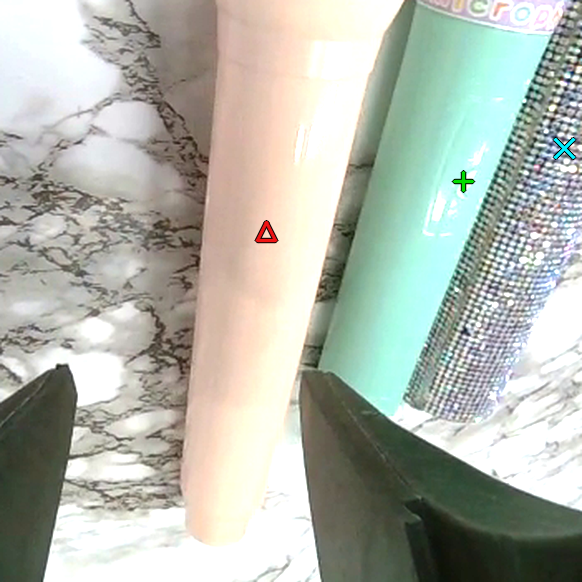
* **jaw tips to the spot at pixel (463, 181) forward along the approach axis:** 5.7 cm
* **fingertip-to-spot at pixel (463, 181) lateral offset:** 7.3 cm right
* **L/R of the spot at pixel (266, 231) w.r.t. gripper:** Right
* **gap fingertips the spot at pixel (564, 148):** 12.6 cm
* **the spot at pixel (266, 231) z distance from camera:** 16.2 cm
